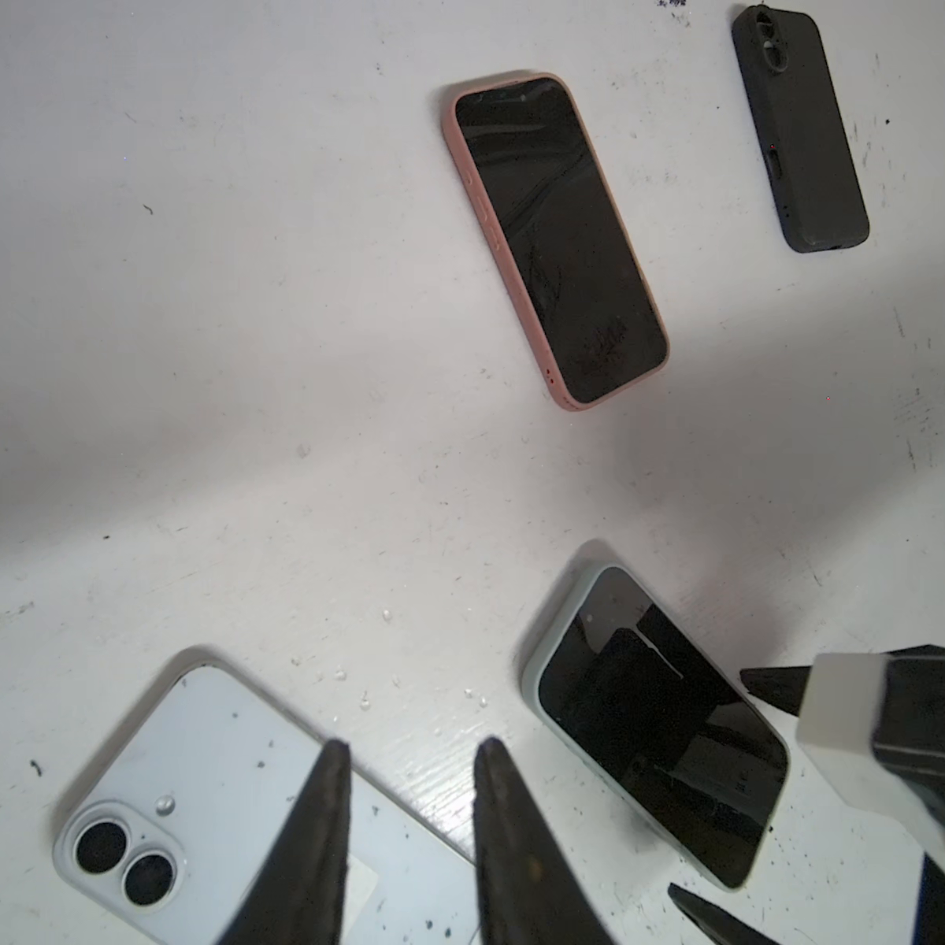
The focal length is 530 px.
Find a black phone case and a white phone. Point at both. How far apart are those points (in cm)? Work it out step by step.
Black phone case: pixel (779, 47), depth ≈ 33.6 cm
White phone: pixel (631, 697), depth ≈ 23.8 cm
Difference in the image plane ≈ 36.9 cm
Depth difference = 33.6 - 23.8 = 9.8 cm
Distance = sqrt(difference in the image plane^2 + depth difference^2) = sqrt(36.9^2 + 9.8^2) = 38.2 cm
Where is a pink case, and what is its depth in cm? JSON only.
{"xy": [568, 402], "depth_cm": 24.6}
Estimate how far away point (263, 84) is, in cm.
22.1
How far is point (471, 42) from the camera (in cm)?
26.2
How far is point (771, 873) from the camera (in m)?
0.27
